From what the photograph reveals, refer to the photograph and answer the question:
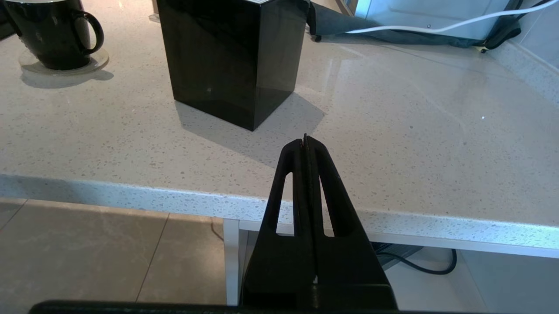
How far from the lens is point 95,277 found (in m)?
1.01

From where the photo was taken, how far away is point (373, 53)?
59.2cm

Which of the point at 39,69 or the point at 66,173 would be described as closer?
the point at 66,173

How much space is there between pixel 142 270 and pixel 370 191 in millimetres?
1024

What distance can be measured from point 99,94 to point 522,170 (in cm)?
58.8

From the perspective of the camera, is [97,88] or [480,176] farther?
[97,88]

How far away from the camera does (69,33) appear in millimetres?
388

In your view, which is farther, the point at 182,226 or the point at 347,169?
the point at 182,226

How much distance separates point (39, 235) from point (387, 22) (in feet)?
4.67

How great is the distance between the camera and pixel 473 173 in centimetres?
35.9

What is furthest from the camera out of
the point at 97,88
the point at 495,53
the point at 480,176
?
the point at 495,53

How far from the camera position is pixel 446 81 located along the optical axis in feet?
1.77

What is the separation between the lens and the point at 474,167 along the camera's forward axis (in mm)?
368

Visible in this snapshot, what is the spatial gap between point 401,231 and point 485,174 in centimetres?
15.0

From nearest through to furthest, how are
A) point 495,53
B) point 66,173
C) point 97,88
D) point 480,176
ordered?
point 66,173 < point 480,176 < point 97,88 < point 495,53

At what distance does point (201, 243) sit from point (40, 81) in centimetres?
86.9

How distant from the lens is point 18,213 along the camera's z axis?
3.752 ft

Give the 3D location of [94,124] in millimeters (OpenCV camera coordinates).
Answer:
(-228, -41, 341)

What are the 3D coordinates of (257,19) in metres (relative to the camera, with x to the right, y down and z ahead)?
(-0.021, -0.131, 0.265)

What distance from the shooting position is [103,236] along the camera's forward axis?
111.2 centimetres

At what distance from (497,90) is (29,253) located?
153.7 cm

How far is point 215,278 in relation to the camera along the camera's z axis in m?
1.05

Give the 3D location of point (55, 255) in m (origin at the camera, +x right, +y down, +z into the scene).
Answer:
(-0.845, 0.369, 1.048)
